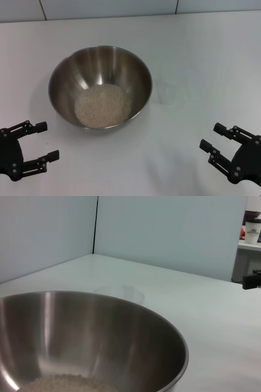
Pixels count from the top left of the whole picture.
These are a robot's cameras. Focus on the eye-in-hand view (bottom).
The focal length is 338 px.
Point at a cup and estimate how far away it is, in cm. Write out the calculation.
Pixel: (120, 293)
Opposite edges: (101, 286), (144, 297)
Apparent size = √((144 − 101)² + (297 − 286)²) = 44 px
Real size ≈ 9.7 cm
Distance = focal length × real size ÷ apparent size = 338 × 9.7 ÷ 44 = 74.5 cm
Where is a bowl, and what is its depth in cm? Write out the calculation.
Pixel: (64, 342)
Opposite edges: (64, 291), (64, 373)
Apparent size = 373 − 291 = 82 px
Real size ≈ 9.9 cm
Distance = focal length × real size ÷ apparent size = 338 × 9.9 ÷ 82 = 40.8 cm
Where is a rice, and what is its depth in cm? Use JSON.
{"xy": [64, 384], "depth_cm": 38.3}
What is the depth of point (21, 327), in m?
0.40
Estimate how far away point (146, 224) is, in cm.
95.5
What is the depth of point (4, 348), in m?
0.38
